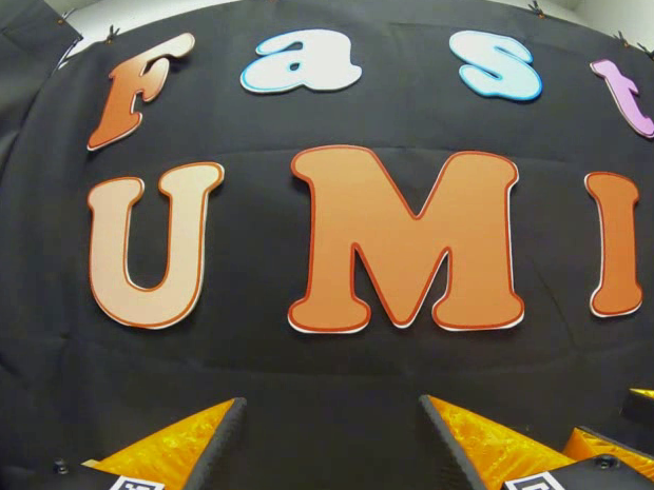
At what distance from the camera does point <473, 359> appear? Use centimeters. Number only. 38.7
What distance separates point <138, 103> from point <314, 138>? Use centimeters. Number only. 39.4
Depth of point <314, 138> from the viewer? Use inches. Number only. 18.0
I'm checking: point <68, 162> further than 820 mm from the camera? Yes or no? no
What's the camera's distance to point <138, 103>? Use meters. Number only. 0.541
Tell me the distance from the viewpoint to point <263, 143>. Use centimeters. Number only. 46.8
